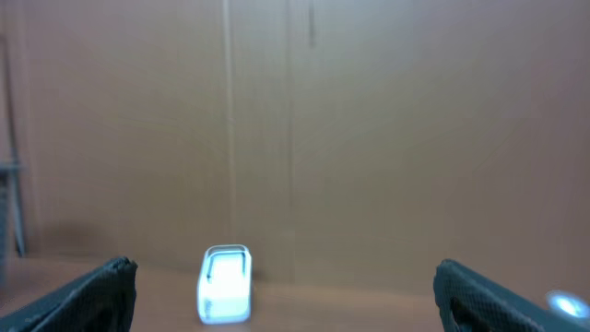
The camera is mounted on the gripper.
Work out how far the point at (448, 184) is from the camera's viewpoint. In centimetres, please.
about 56.5 centimetres
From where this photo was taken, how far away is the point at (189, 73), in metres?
about 0.686 metres
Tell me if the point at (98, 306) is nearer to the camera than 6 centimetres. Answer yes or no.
no
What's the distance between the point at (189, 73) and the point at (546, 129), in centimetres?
about 71.6 centimetres
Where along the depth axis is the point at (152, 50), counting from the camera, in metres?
about 0.706 metres
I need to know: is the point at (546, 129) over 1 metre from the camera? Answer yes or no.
no
